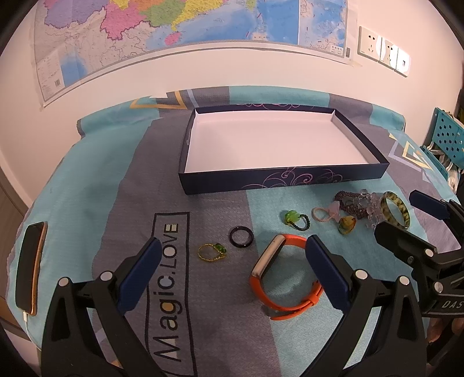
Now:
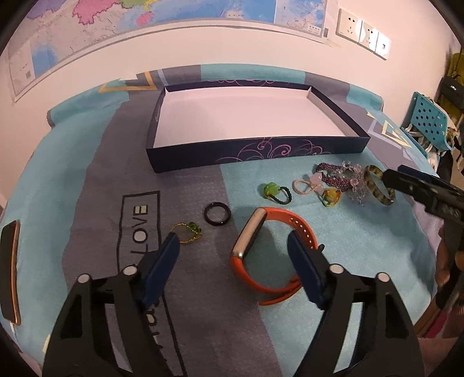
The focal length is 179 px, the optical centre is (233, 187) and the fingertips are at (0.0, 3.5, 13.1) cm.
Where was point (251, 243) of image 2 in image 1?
[270, 265]
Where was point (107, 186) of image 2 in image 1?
[140, 203]
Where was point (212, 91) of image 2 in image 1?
[240, 114]
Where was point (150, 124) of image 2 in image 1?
[182, 147]
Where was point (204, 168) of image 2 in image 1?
[231, 193]
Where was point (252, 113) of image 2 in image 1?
[278, 139]
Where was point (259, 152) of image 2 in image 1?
[283, 180]
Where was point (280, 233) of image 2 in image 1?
[297, 257]
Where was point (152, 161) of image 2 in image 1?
[184, 184]
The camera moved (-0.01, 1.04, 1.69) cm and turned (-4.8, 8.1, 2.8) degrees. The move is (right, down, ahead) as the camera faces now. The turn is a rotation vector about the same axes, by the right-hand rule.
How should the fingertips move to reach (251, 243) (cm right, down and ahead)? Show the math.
In image 1: (270, 265)
Lens distortion: small
Without the rotation = (270, 265) rotated by (4.8, -8.1, -2.8) degrees = (247, 245)
Parallax in x = 247 − 251 = -4 px, too small to triangulate
Depth ≈ 12.4 cm
Right of the camera = (x − centre x) × depth / focal length = (251 − 233) × 12.4 / 179 = 1.2 cm
Down from the camera = (y − centre y) × depth / focal length = (243 − 187) × 12.4 / 179 = 3.9 cm
From the fingertips = (right, down, depth) − fingertips = (1.2, 3.9, 12.4) − (0.0, 3.5, 13.1) = (1.2, 0.4, -0.7) cm
Would closing now pinch that exact spot? yes
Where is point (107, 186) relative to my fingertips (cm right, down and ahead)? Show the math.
In image 1: (140, 203)
Lens distortion: too large to triangulate
Depth ≈ 15.8 cm
Right of the camera ≈ -13.5 cm
Down from the camera ≈ -0.1 cm
From the fingertips = (right, down, depth) − fingertips = (-13.5, -0.1, 15.8) − (0.0, 3.5, 13.1) = (-13.5, -3.6, 2.7) cm
Would closing now pinch that exact spot? no
